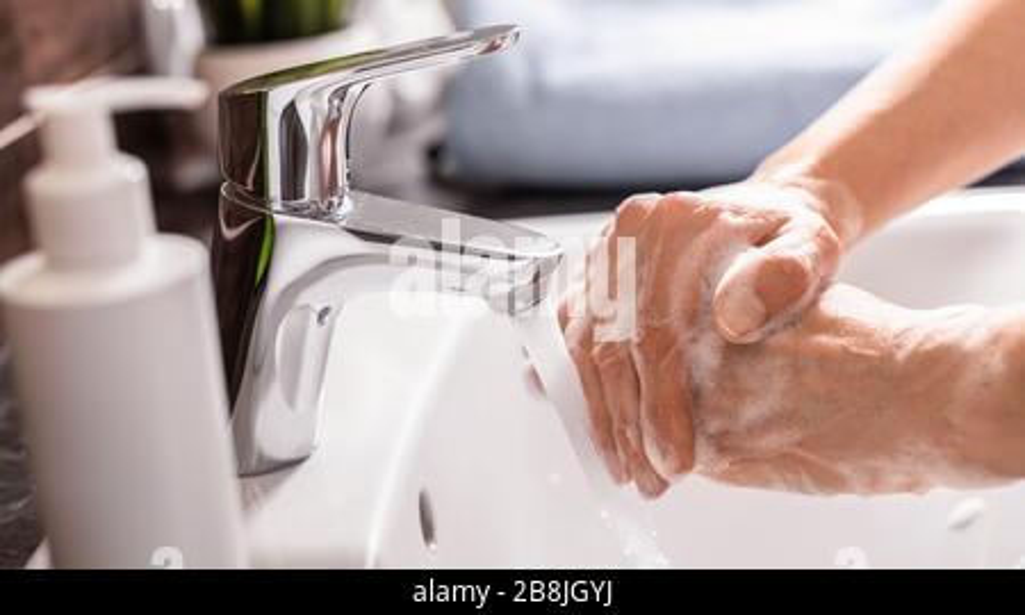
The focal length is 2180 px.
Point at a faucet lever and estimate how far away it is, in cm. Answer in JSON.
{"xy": [320, 117], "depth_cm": 72.6}
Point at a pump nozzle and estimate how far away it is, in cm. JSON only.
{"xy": [94, 167], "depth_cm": 60.0}
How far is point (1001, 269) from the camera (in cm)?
98.8
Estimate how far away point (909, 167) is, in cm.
91.6
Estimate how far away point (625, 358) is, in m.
0.855
